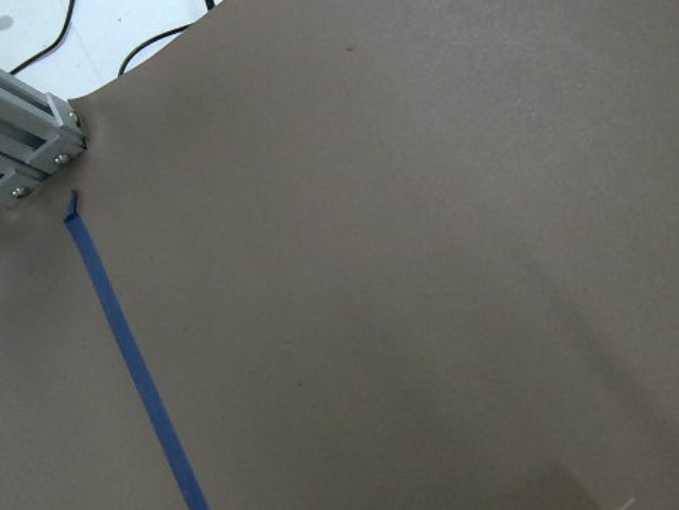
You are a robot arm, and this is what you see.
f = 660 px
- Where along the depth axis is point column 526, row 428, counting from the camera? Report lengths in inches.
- Around 11.2 in
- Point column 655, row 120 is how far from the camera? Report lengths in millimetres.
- Around 291 mm
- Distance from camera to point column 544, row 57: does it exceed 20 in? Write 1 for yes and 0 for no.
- 0
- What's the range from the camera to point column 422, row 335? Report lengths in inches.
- Around 12.0 in
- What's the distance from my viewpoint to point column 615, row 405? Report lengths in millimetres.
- Around 274 mm
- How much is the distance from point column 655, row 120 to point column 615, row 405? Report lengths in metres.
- Around 0.127 m
